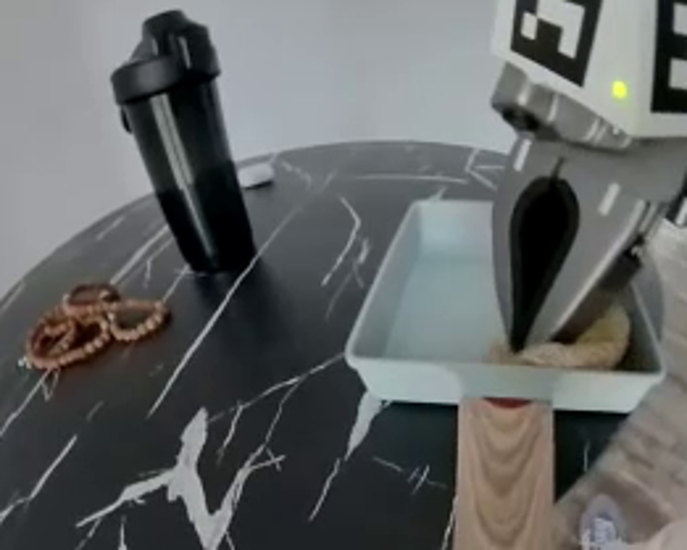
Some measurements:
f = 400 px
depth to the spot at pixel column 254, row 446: 20.7 cm.
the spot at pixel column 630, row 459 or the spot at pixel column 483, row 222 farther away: The spot at pixel column 630, row 459.
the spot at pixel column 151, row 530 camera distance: 17.7 cm.
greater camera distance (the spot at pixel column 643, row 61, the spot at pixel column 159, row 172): The spot at pixel column 159, row 172.
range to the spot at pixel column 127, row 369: 29.8 cm.
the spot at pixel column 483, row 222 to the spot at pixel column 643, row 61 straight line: 22.9 cm.
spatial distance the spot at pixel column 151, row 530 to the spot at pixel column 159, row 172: 27.9 cm.
